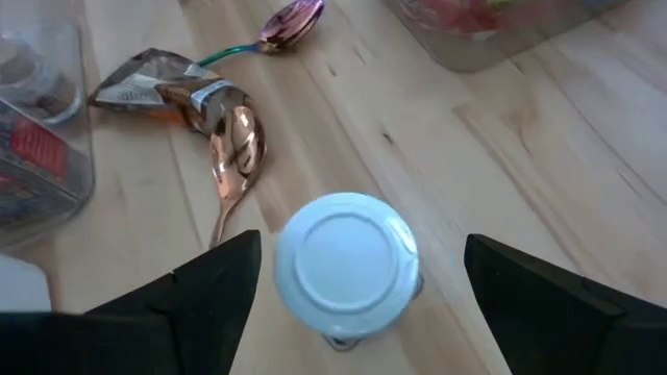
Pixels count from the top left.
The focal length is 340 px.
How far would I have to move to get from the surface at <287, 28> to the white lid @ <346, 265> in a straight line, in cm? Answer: 23.1 cm
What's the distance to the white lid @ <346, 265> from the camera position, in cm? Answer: 10.7 cm
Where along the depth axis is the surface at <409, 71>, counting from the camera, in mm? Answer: 267 mm
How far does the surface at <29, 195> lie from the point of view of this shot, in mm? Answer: 213 mm
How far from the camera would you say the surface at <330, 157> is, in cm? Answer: 24.2 cm
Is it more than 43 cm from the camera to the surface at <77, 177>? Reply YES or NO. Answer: NO
